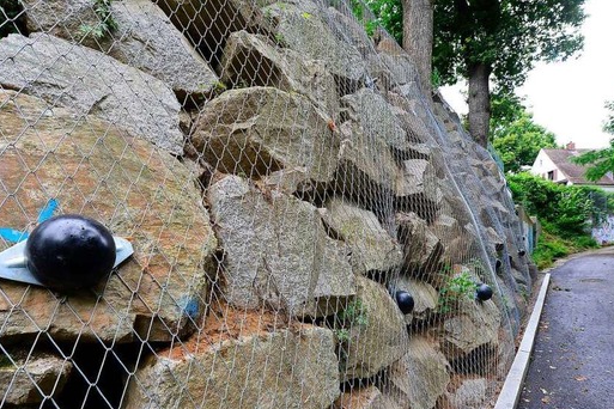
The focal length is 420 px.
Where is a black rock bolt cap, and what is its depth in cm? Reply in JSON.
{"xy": [70, 252], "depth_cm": 90.0}
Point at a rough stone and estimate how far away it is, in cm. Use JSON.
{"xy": [226, 403], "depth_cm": 98.7}
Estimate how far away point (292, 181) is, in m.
1.16
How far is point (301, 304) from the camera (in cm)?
109.9
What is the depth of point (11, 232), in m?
0.93
